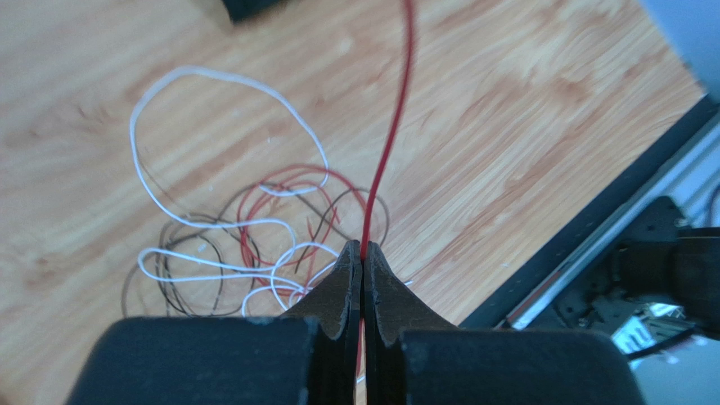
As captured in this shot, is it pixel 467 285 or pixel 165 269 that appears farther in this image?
pixel 467 285

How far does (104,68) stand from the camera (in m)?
0.32

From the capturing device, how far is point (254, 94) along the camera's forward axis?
0.35 m

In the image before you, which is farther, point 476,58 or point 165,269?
point 476,58

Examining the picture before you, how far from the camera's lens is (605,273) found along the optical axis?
393mm

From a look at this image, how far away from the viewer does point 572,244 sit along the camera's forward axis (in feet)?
1.33

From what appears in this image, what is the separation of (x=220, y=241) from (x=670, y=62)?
566mm

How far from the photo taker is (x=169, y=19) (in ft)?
1.11

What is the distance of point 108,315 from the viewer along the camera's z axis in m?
0.30

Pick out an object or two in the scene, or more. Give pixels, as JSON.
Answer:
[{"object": "red cable", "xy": [388, 144]}]

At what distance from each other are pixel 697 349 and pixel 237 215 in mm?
517

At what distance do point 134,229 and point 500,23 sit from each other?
431 mm

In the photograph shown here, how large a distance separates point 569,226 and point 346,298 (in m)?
0.39

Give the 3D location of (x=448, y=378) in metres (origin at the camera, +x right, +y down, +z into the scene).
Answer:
(0.007, 0.014, 0.030)

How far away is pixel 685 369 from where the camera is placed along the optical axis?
0.40 meters

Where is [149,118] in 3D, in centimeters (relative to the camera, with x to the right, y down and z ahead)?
(-19.5, -7.9, 32.7)

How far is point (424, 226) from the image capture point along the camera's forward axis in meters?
0.37

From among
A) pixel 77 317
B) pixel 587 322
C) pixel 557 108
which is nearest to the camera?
pixel 77 317
